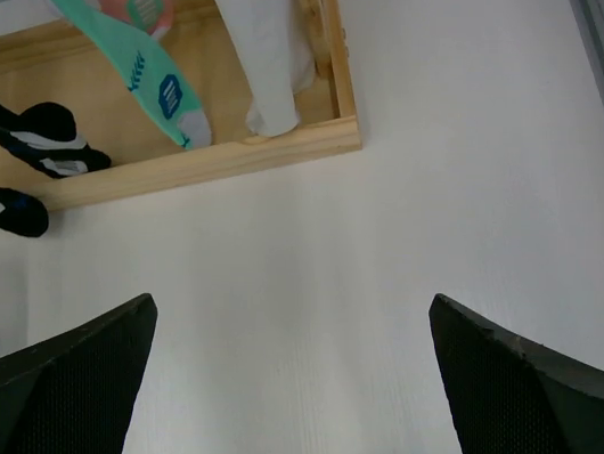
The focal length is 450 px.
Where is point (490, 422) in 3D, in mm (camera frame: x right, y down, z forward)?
(44, 46, 102)

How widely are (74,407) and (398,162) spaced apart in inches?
16.96

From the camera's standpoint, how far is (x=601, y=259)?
0.42m

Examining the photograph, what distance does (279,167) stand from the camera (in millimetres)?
511

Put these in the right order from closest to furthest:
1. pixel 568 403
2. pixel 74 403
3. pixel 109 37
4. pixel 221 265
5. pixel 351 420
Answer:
pixel 568 403, pixel 74 403, pixel 109 37, pixel 351 420, pixel 221 265

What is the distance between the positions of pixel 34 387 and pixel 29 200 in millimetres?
484

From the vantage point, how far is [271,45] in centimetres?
30.2

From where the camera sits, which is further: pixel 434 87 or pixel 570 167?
pixel 434 87

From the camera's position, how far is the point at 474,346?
0.367 feet

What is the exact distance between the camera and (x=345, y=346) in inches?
17.59

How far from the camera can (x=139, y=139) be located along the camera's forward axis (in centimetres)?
55.3

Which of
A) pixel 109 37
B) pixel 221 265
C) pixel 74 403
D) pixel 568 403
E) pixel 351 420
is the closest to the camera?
pixel 568 403

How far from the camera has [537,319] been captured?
417mm

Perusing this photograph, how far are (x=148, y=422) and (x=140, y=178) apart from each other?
268mm

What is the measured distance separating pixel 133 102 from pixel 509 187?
45.6 cm

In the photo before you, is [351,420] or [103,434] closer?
[103,434]

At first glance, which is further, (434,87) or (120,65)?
(434,87)

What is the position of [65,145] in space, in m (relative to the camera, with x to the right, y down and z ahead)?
(-0.227, -0.078, 0.429)

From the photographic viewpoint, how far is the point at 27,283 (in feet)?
1.77

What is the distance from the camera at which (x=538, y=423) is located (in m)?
0.08

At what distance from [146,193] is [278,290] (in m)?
0.20

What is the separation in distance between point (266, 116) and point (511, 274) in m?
0.28

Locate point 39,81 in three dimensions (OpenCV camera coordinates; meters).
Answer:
(-0.358, -0.198, 0.608)
